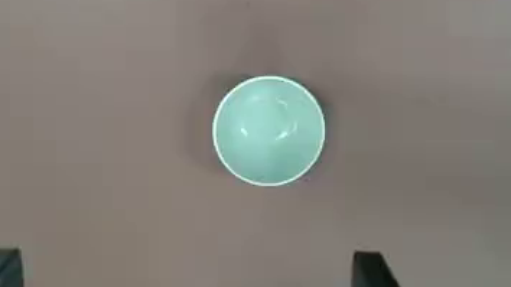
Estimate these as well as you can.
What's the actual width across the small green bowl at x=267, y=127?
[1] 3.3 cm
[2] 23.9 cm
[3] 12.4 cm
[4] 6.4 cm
3
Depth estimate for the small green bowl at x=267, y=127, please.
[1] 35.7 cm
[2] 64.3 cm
2
